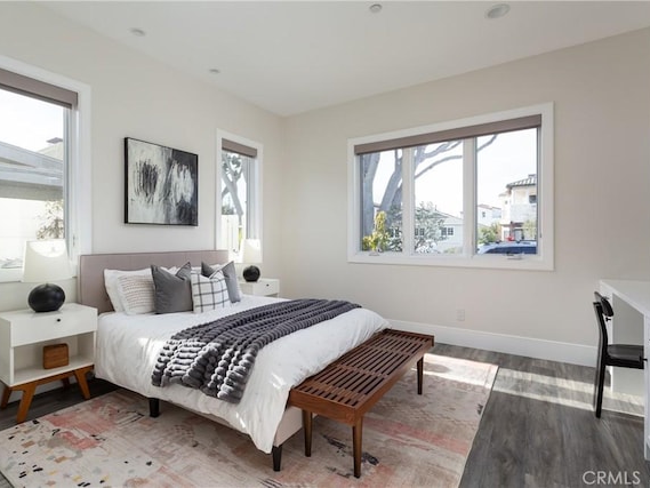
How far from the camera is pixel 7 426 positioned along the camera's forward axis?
85.4 inches

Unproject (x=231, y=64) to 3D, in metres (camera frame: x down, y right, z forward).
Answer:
(-1.87, -0.98, 3.68)

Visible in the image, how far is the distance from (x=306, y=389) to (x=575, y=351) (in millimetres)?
2897

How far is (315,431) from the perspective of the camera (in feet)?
7.23

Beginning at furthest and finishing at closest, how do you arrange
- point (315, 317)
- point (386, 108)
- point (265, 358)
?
point (386, 108) → point (315, 317) → point (265, 358)

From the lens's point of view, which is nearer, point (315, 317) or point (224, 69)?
point (315, 317)

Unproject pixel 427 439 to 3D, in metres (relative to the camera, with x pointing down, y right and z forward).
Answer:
(1.16, 0.60, 2.14)

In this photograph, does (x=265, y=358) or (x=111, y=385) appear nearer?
(x=265, y=358)

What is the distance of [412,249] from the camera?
4.39 m

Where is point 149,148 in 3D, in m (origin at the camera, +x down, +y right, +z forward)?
(-0.94, -1.72, 3.41)

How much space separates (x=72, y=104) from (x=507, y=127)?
406 centimetres

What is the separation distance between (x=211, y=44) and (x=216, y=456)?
335 centimetres

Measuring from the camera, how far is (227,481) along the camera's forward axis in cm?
173

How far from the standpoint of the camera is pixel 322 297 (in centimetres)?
489

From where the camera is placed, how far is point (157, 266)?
10.4ft

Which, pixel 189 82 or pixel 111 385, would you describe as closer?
pixel 111 385

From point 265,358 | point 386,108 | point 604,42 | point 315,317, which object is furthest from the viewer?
point 386,108

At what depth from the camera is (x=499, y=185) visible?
3885 millimetres

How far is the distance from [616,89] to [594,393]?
261 cm

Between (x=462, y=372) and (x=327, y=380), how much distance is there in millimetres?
1706

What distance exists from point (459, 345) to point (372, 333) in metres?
1.58

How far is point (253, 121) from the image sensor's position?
4.73 metres

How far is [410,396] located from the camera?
107 inches
